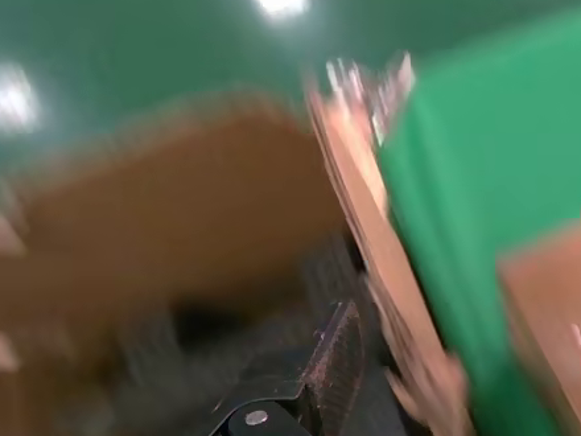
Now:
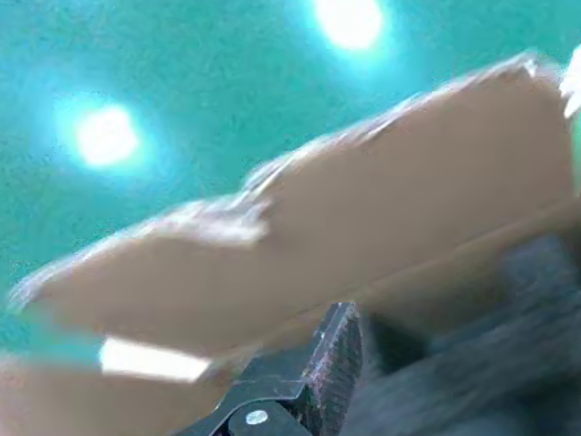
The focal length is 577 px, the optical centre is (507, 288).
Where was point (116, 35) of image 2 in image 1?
out of view
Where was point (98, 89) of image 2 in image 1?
out of view
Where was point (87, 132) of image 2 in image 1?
out of view
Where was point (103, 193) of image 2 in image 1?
out of view
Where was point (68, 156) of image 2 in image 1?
out of view
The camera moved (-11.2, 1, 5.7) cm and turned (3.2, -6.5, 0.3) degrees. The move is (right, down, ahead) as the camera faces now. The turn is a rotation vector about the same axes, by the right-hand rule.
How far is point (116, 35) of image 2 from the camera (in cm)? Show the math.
Same point in image 1: out of view, so can't triangulate
Estimated depth ≈ 46.1 cm
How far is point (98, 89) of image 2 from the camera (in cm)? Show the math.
Same point in image 1: out of view, so can't triangulate
Estimated depth ≈ 45.3 cm
